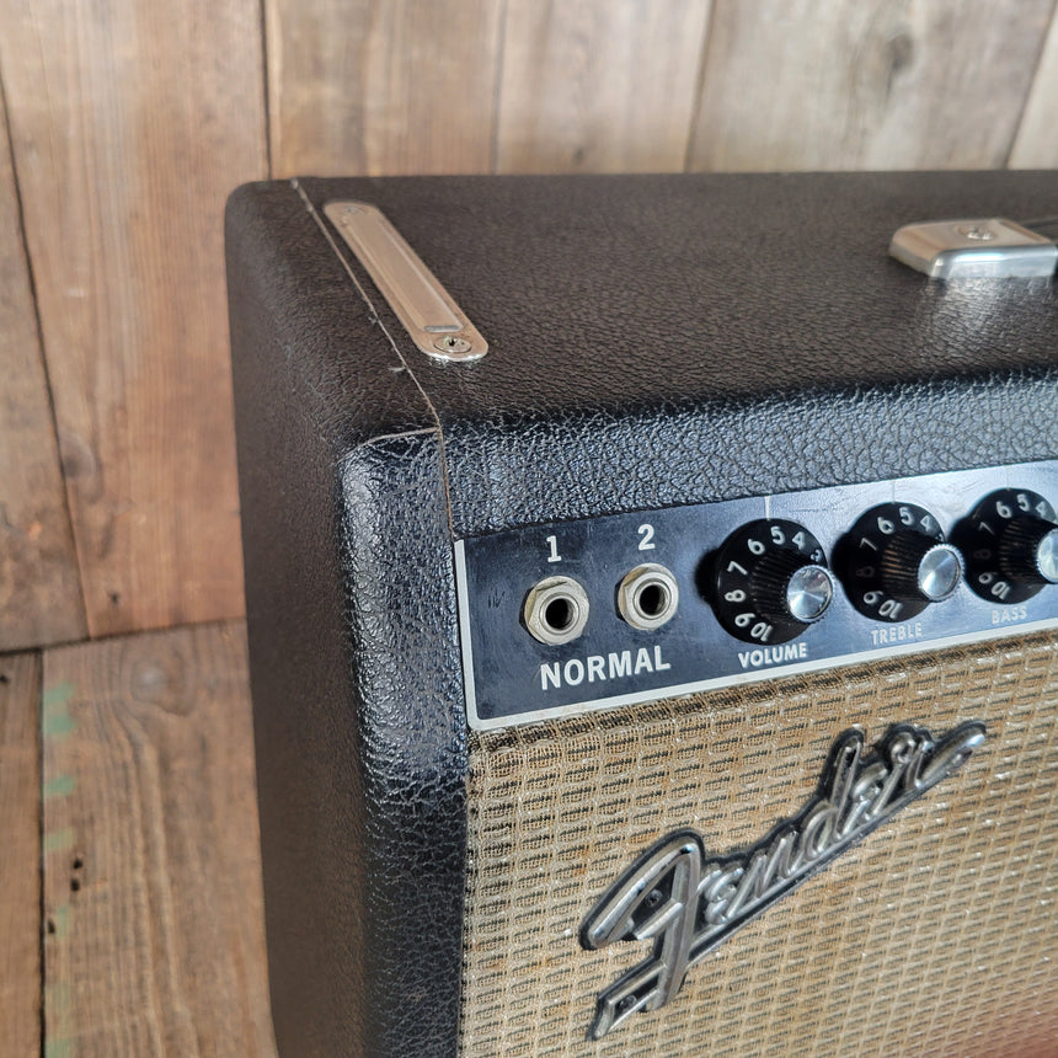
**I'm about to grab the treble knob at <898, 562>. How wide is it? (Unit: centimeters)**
2.9

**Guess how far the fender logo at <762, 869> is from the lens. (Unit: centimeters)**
45.6

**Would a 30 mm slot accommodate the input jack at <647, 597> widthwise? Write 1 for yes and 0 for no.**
1

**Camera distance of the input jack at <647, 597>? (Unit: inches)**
16.8

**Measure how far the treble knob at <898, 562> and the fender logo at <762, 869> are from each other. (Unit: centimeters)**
9.0

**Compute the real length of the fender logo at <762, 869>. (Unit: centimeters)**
13.3

